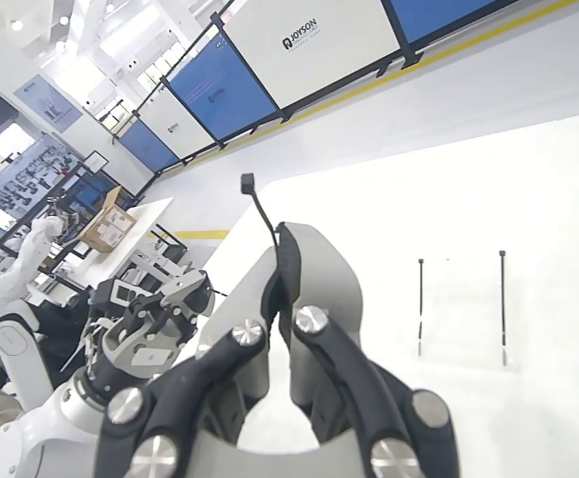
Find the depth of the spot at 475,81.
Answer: 1654 mm
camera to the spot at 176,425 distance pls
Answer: 62 mm
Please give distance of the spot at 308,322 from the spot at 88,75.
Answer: 6415 mm
